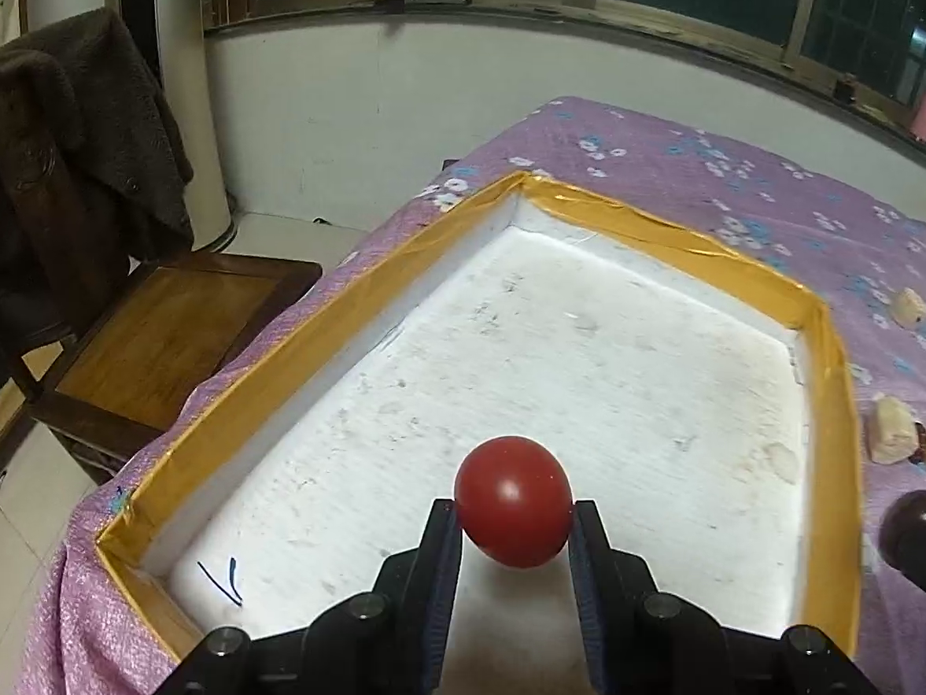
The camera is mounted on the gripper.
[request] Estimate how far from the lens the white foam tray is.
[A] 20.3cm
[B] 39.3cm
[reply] A
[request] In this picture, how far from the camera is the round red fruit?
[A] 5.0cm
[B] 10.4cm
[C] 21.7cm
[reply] B
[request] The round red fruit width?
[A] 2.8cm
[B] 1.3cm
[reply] A
